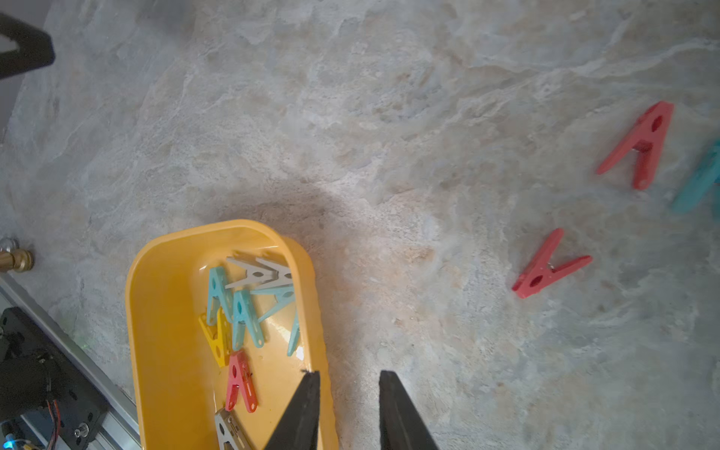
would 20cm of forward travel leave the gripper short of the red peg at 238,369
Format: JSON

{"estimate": false}

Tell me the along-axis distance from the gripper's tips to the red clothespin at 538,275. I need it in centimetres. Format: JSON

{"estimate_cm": 10.0}

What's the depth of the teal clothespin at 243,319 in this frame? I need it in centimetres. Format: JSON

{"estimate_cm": 24.6}

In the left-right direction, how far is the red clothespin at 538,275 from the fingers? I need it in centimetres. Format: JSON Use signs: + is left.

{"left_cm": -14.5}

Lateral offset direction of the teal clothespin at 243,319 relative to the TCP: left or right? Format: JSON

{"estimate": "left"}

